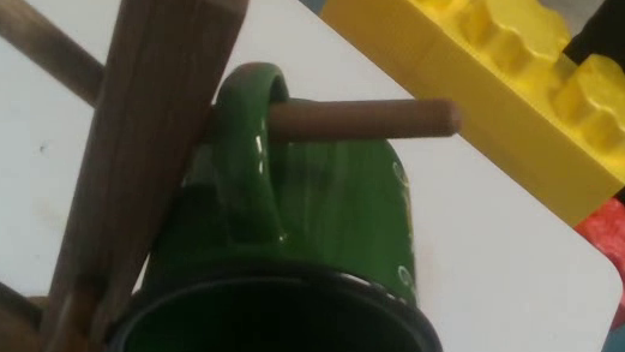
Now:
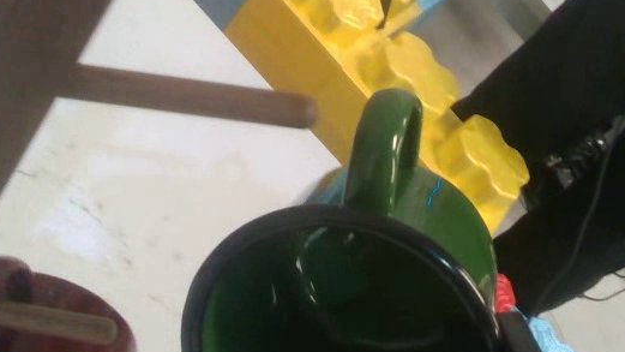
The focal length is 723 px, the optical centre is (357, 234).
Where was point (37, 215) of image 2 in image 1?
hidden
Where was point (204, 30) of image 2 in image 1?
[302, 20]
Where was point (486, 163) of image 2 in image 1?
[610, 106]
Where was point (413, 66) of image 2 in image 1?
[517, 15]
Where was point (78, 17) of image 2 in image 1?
[201, 62]
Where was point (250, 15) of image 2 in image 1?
out of view
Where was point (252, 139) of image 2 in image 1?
hidden
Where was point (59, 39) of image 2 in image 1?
[185, 87]
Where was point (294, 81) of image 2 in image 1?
[395, 52]
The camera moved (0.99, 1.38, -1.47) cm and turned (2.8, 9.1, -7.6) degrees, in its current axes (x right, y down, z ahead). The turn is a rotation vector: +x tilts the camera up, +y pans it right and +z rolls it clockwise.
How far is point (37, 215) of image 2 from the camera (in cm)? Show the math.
In image 1: hidden, so can't triangulate
Depth by eye ≈ 45.9 cm
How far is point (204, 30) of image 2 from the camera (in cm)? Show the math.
In image 1: (302, 20)
Lens distortion: small
With the camera's turn undone = (302, 20) rotated by (-2.8, -9.1, 7.6) degrees = (213, 41)
Parallax in y = 41 - 30 = 11 px
Pixels from centre = 41 - 234 = -193 px
Depth = (focal length · move down - pixels from centre · move ahead) / parallax = (723 · 1.38 - (-193) · (-1.47)) / 11 = (997.74 - 283.71) / 11 = 714.03 / 11 = 64.9 cm
